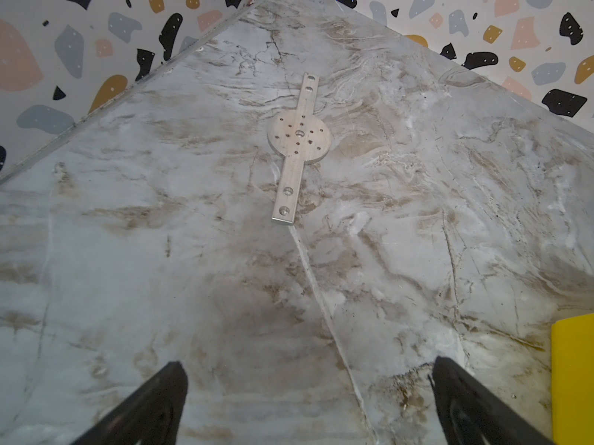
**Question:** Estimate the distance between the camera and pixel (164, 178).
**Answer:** roughly 218mm

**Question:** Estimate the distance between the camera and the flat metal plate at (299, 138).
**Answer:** roughly 257mm

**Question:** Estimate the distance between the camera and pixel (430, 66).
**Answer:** roughly 371mm

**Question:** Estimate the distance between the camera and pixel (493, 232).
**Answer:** roughly 248mm

